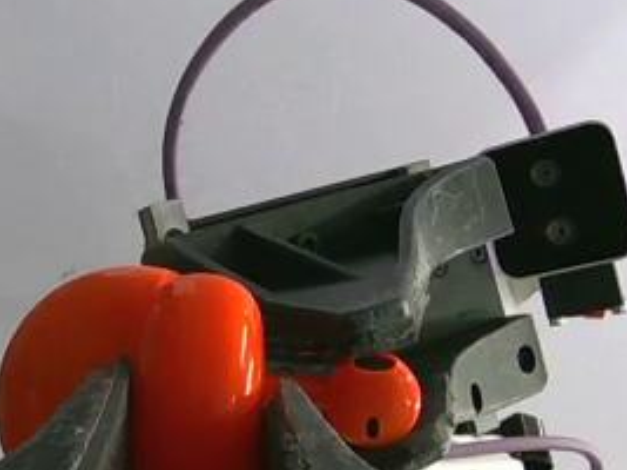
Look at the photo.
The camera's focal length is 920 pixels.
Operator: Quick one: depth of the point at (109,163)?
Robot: 76.6 cm
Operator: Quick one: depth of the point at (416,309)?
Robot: 16.5 cm
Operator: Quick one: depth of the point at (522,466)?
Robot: 47.4 cm
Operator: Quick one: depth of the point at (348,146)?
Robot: 79.7 cm
